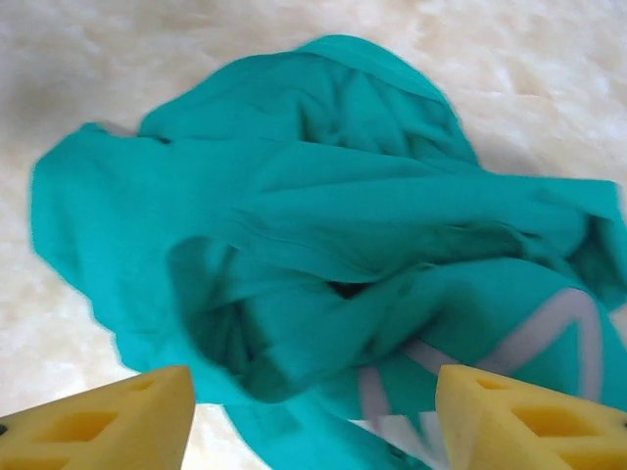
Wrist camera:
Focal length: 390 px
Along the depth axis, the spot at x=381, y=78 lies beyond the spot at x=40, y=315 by 4 cm.
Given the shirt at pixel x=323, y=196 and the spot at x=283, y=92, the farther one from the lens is the spot at x=283, y=92.
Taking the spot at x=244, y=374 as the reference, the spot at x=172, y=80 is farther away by 10 cm.
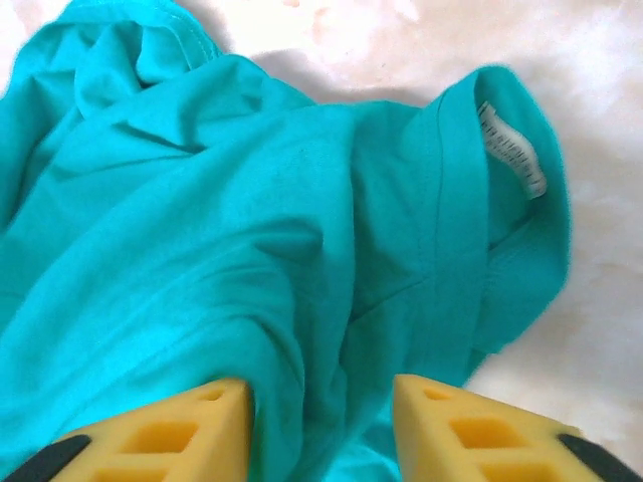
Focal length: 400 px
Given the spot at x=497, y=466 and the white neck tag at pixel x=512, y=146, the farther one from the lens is the white neck tag at pixel x=512, y=146.
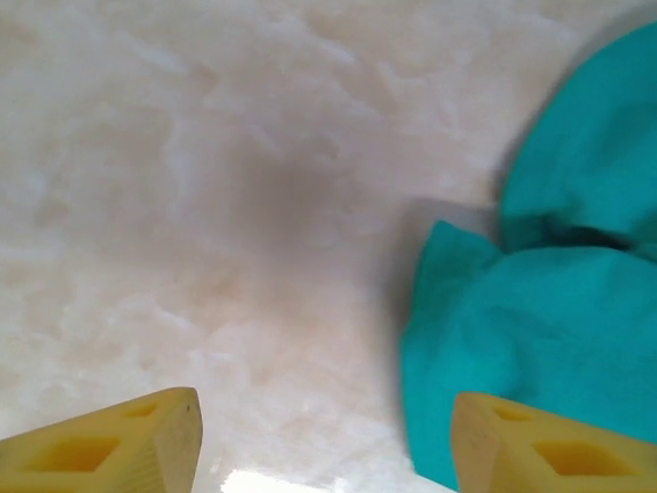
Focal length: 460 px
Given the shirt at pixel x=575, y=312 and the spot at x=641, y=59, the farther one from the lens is the spot at x=641, y=59.
